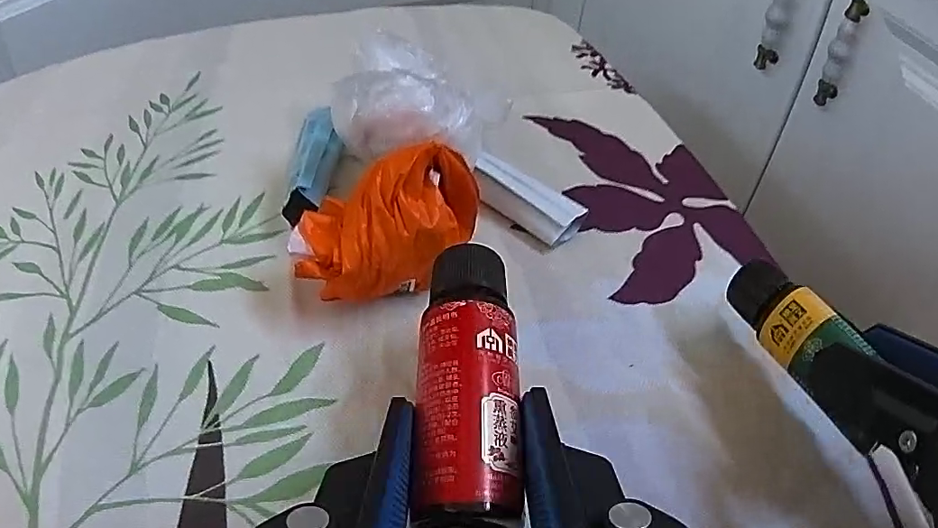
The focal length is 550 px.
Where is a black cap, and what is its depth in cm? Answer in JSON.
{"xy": [470, 274], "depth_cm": 13.3}
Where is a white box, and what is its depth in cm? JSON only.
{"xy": [532, 204], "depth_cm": 19.3}
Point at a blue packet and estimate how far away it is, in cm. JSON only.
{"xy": [311, 163], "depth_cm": 20.2}
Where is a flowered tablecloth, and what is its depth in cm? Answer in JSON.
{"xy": [54, 393], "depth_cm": 13.7}
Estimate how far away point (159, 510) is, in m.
0.119
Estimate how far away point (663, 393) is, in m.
0.155
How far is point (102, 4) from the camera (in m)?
0.427
